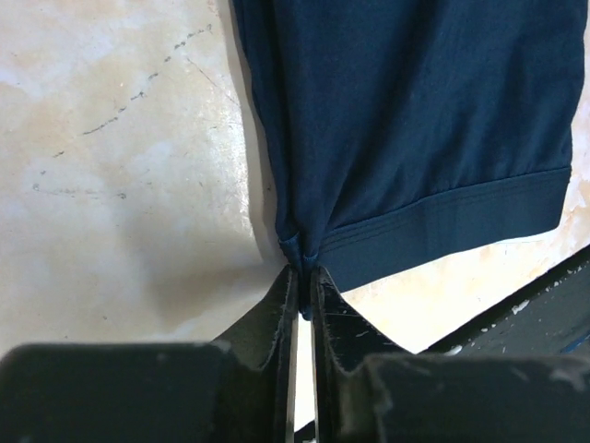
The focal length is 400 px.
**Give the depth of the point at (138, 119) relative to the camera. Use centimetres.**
I'd estimate 11.5 cm.

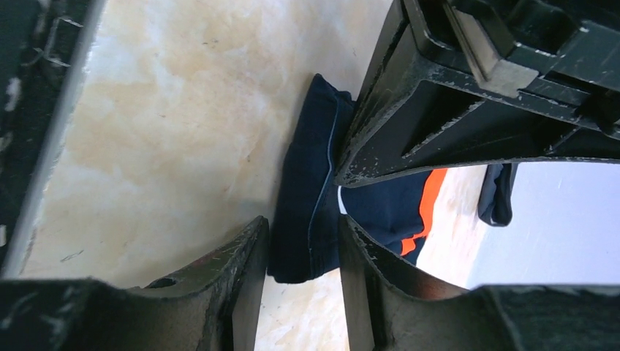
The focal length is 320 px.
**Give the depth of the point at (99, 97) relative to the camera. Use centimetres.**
I'd estimate 8.9 cm.

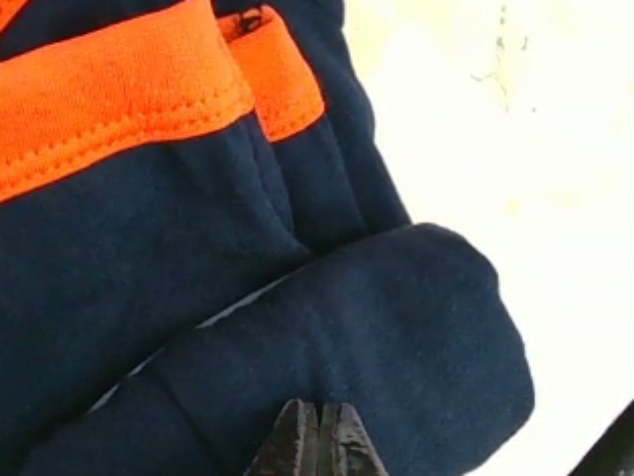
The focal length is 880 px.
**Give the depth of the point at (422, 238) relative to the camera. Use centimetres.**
I'd estimate 16.2 cm.

